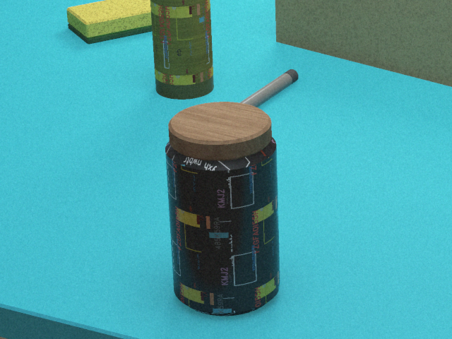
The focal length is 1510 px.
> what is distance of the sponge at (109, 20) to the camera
160 cm
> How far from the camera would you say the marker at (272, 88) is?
144 cm
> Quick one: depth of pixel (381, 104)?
143 cm
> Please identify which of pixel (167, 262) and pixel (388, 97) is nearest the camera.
pixel (167, 262)
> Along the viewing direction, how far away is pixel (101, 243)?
120 cm
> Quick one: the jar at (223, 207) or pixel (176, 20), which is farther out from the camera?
pixel (176, 20)
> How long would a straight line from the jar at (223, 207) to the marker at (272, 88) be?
42 cm
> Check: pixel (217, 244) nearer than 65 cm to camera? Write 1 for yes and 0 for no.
0
